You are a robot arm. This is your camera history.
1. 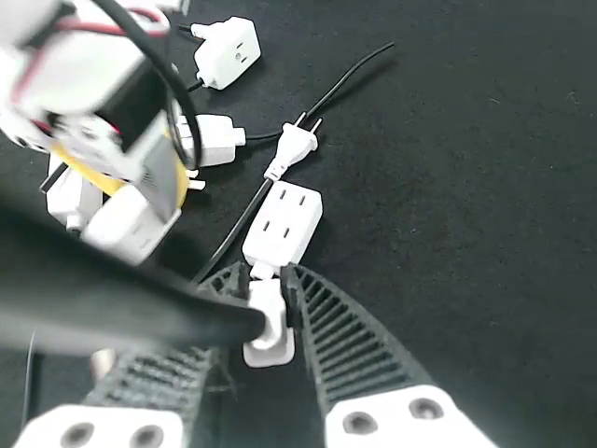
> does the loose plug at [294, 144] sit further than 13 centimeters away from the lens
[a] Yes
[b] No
[a]
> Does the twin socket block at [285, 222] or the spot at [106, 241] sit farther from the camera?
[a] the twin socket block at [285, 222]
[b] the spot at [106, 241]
[a]
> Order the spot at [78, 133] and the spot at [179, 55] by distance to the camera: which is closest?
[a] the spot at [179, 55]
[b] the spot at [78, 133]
[b]
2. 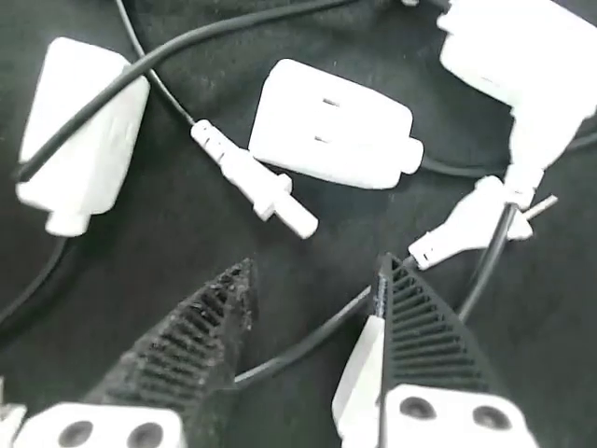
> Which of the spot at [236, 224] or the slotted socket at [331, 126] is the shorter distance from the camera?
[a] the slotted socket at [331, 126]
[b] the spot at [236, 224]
[a]
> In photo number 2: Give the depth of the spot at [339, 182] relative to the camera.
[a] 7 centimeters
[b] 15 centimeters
[b]
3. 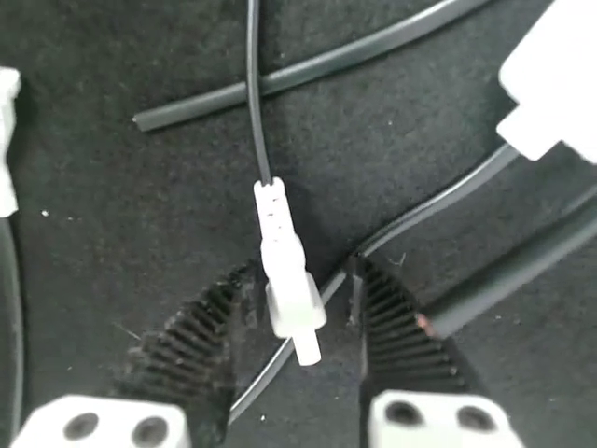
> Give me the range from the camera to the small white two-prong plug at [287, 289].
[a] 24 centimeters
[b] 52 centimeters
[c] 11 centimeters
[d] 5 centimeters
[c]
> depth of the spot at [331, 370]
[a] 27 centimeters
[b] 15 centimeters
[b]
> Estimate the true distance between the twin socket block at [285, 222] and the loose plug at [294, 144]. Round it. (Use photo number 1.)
6 centimeters.
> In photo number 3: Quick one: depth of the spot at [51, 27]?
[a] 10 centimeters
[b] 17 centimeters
[a]
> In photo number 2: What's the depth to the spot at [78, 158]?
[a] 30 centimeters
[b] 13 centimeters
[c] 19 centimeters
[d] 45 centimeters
[b]
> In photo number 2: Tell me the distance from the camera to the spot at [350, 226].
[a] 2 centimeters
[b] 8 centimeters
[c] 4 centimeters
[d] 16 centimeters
[d]
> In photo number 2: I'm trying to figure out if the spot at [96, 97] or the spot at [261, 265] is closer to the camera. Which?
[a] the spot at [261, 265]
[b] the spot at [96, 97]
[b]
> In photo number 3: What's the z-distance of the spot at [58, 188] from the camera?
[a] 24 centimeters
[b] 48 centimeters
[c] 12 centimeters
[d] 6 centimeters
[c]
